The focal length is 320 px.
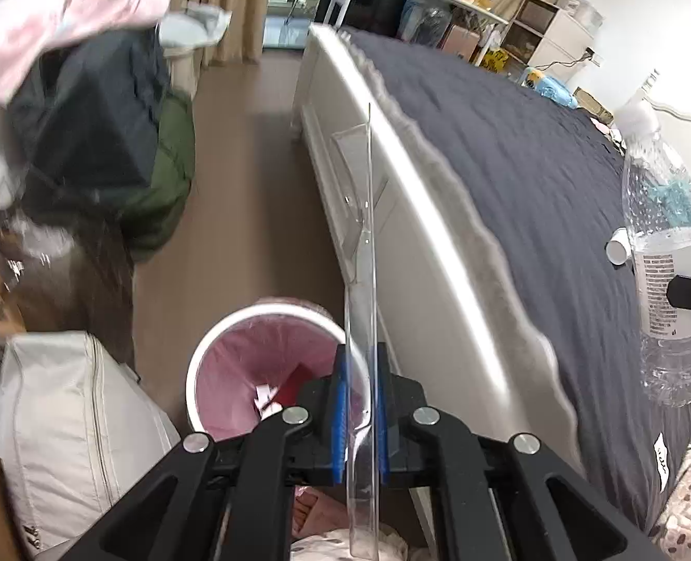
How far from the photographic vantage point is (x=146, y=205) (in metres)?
0.606

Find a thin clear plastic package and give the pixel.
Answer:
(362,263)

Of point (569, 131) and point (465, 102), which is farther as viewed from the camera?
point (569, 131)

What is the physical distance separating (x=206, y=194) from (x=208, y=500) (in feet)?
3.268

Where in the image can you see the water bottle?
(668, 263)

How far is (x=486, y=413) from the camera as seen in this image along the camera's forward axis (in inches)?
10.95

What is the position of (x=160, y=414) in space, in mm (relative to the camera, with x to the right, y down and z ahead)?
(-259, 183, 360)

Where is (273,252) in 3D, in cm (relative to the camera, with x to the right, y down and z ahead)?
(-19.6, -7.5, 85.7)

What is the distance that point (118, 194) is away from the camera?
53.8 cm

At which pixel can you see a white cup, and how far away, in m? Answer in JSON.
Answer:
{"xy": [618, 249], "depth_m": 0.447}

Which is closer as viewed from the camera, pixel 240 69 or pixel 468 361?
pixel 468 361

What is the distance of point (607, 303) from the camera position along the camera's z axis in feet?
1.253

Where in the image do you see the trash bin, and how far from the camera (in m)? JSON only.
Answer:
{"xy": [225, 346], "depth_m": 0.457}

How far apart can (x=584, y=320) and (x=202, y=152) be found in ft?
3.912

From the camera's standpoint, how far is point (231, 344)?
1.541 ft

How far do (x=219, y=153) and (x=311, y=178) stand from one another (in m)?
0.356

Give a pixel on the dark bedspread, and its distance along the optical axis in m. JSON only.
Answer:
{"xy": [552, 201], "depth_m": 0.496}

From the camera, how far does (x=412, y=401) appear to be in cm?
8.8

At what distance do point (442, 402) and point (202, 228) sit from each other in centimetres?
76.4

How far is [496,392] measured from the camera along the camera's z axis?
0.885ft

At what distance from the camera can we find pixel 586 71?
148.7cm

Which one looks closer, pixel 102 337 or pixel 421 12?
pixel 102 337
